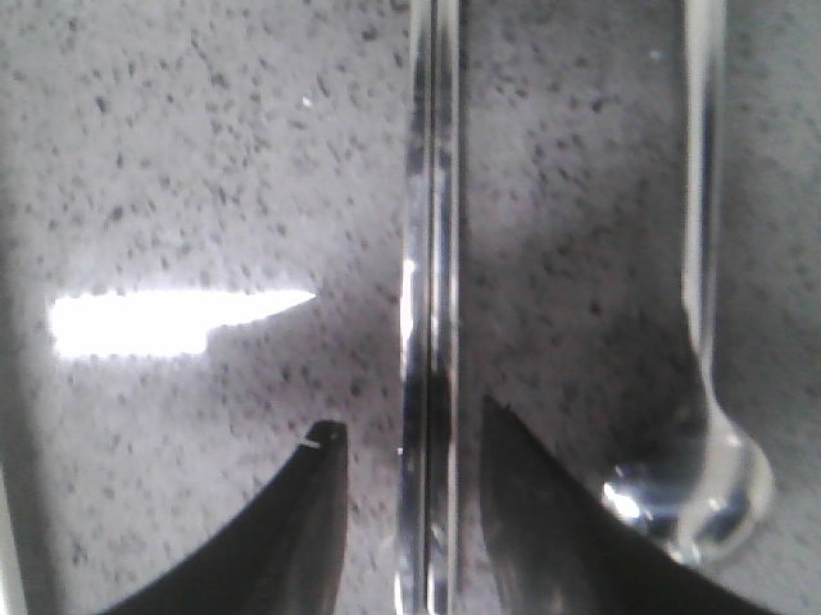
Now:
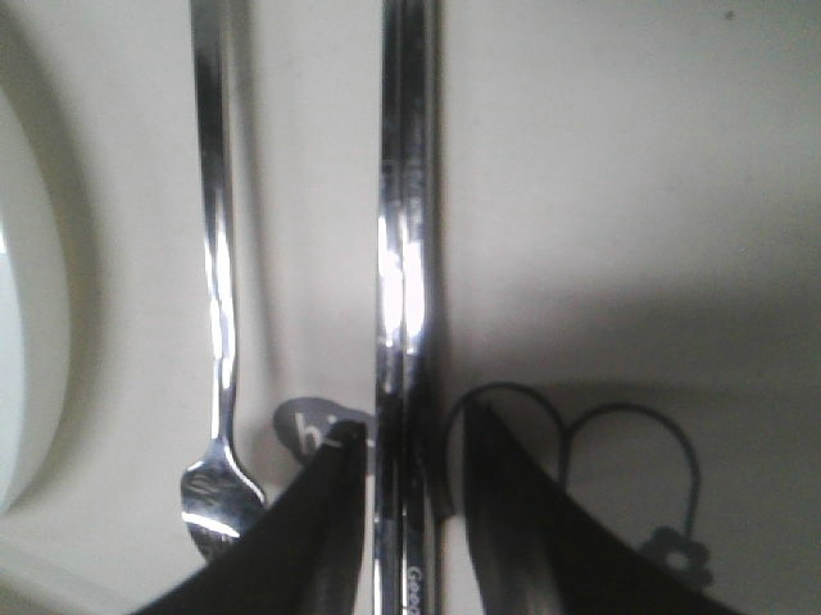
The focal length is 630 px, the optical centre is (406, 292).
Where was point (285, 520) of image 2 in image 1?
on the gripper
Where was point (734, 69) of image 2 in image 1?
out of view
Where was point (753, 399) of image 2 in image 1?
out of view
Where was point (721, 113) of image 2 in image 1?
out of view
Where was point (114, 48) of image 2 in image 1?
out of view
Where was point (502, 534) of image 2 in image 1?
on the gripper
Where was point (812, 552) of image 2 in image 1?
out of view
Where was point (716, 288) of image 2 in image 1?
out of view
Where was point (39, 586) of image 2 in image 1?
out of view
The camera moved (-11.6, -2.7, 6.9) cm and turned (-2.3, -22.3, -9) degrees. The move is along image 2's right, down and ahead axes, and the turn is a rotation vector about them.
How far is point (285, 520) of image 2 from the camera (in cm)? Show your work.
Match in image 1: it moves with the camera, so can't triangulate
Depth ≈ 8.0 cm
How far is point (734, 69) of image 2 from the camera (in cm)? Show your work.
Match in image 1: out of view, so can't triangulate
Depth ≈ 9.6 cm
